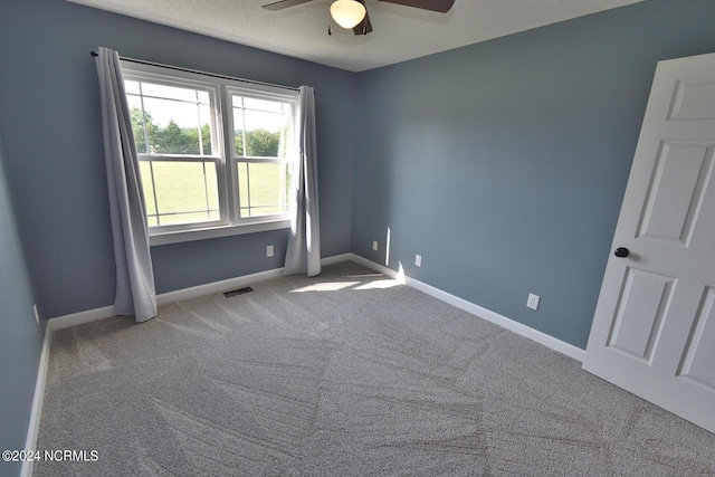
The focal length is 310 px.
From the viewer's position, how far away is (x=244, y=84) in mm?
2953

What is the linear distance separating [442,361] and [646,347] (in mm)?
1265

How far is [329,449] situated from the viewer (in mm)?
1573

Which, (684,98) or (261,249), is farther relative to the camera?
(261,249)

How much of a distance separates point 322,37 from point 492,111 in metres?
1.58

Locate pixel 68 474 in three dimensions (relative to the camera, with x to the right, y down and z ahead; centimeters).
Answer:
(-130, 106, 140)

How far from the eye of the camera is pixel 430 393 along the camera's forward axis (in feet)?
6.48

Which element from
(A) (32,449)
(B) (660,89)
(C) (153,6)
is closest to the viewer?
(A) (32,449)

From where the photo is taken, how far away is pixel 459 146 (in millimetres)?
2910

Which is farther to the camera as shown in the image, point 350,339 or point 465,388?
point 350,339

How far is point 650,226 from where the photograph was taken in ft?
6.16

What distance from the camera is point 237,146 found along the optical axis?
3.10 metres

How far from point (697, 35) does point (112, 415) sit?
384cm

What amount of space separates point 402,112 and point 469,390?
272cm

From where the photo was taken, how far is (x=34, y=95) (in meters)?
2.13

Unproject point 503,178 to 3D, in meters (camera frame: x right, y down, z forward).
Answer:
(1.24, -0.51, 2.63)

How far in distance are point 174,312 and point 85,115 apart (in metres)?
1.70

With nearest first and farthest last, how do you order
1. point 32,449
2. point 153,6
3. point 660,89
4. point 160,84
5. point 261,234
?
1. point 32,449
2. point 660,89
3. point 153,6
4. point 160,84
5. point 261,234

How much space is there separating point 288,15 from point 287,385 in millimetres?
2566

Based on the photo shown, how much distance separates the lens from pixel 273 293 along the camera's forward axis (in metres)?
3.27

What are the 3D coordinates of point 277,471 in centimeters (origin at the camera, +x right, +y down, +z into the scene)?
(-37, 109, 145)

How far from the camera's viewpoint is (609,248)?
7.02ft

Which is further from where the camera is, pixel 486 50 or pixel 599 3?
pixel 486 50
